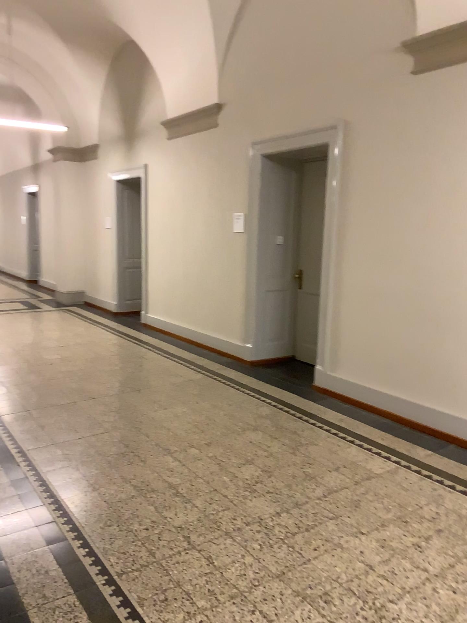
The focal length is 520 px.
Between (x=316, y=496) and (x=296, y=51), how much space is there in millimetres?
4068

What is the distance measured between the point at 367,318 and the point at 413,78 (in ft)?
6.51

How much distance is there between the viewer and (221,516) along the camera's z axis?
2.82m

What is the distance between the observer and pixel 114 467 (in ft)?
11.0

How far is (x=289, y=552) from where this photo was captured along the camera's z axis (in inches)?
99.5

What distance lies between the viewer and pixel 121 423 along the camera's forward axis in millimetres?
4105

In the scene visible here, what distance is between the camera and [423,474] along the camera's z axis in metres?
3.35

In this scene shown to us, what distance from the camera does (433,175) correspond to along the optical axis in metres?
3.93

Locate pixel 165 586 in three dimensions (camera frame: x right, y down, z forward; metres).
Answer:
(-0.29, 1.24, 2.26)

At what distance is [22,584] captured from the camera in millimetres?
2234

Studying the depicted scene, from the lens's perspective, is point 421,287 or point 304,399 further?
point 304,399

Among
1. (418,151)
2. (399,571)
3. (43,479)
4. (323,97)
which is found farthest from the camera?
(323,97)

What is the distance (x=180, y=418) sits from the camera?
13.9 feet

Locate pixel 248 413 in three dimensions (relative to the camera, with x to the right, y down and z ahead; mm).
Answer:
(132, 928, 4387)

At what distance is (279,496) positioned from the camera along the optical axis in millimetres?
3047

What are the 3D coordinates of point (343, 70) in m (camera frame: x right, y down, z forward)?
(0.99, -2.09, 4.61)

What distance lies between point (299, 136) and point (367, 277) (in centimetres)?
153

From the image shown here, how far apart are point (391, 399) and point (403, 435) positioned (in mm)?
411

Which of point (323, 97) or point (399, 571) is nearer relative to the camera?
point (399, 571)

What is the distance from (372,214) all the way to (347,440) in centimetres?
193

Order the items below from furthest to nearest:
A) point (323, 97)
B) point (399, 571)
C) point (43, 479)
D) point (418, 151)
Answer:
point (323, 97), point (418, 151), point (43, 479), point (399, 571)

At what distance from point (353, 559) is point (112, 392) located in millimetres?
2997

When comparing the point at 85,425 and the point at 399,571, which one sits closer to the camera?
the point at 399,571
